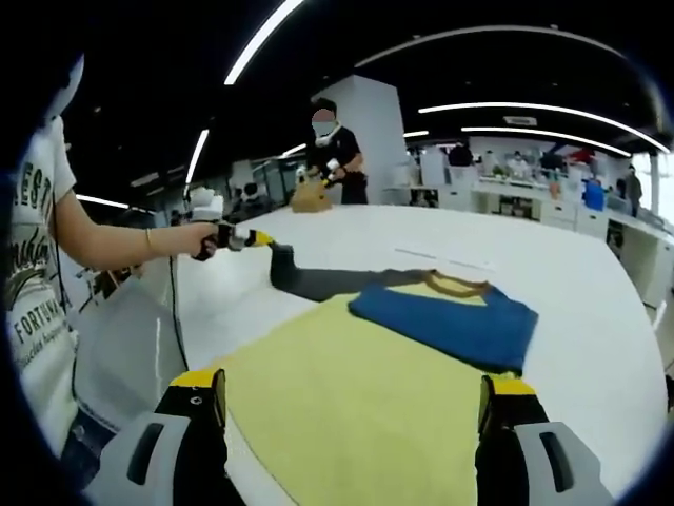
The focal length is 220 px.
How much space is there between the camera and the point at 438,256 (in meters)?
0.534

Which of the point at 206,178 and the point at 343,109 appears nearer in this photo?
the point at 343,109

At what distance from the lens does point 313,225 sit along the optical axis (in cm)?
109.1

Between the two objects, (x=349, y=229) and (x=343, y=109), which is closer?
(x=349, y=229)

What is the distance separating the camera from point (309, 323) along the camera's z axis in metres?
0.356

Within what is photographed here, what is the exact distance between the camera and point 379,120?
8.983 ft

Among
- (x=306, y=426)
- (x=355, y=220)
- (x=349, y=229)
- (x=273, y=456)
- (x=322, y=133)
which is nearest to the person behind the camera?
(x=273, y=456)

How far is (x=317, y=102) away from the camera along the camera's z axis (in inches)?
55.47

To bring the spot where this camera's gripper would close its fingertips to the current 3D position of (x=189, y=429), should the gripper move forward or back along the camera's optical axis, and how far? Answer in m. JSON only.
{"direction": "back", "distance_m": 0.081}

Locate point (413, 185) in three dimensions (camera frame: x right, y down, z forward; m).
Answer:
(0.789, -1.060, 2.508)

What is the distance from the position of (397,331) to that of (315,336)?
12.2 centimetres

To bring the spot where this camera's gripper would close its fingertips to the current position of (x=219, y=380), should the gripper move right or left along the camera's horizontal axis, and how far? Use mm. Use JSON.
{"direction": "left", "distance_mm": 73}

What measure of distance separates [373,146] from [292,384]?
10.450ft

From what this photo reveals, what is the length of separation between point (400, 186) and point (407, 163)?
0.306m

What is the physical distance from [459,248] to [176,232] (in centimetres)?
66.7

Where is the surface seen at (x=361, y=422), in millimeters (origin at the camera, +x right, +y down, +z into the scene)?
(13, 153, 190)

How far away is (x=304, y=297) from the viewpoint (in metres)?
0.444

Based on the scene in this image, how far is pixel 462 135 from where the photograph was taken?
473.4 cm

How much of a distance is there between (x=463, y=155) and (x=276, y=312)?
466.2 cm

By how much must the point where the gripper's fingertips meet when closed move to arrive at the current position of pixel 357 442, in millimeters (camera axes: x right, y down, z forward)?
(-3, 108, 41)

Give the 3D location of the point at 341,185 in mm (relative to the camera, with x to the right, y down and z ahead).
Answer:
(-54, -671, 1639)

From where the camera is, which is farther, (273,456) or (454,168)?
(454,168)

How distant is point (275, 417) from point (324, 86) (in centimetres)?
394.4

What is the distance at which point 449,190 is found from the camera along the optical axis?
2.158 m

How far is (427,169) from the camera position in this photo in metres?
2.271

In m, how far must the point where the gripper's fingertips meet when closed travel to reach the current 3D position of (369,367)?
0.146

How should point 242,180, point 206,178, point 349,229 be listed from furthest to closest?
point 242,180 > point 206,178 > point 349,229
